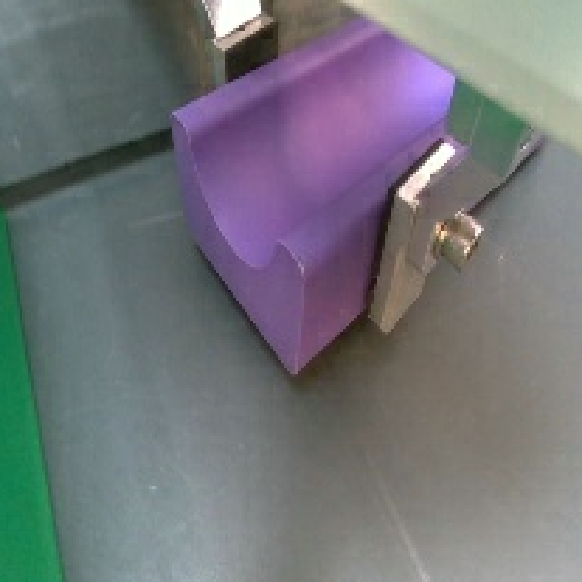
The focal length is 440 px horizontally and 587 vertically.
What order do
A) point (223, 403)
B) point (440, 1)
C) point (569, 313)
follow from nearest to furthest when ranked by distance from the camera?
1. point (440, 1)
2. point (223, 403)
3. point (569, 313)

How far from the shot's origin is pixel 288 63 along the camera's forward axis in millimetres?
154

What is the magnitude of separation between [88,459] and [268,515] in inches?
2.09

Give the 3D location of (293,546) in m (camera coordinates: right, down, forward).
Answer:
(0.001, 0.052, 0.117)

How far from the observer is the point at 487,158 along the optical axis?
102mm

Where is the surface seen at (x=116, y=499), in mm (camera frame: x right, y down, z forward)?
(-48, 43, 120)

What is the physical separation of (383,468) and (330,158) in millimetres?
81

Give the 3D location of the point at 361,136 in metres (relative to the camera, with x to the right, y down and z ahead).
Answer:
(0.026, -0.043, 0.164)

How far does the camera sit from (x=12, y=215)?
0.163 metres

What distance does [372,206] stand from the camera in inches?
4.60

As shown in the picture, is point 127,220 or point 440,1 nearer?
point 440,1

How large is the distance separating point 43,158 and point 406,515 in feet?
0.506

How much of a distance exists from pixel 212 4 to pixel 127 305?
0.079 metres

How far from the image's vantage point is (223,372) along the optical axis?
0.455 feet

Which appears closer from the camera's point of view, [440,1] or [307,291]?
[440,1]

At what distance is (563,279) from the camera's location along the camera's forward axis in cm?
16.3

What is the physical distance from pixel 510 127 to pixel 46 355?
5.46 inches

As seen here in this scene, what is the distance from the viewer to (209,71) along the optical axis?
0.583ft

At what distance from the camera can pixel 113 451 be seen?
0.126 meters

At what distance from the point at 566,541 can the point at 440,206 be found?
0.262 feet

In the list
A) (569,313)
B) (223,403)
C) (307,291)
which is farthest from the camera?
(569,313)

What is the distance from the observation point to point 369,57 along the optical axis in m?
0.172

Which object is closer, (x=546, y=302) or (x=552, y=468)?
(x=552, y=468)
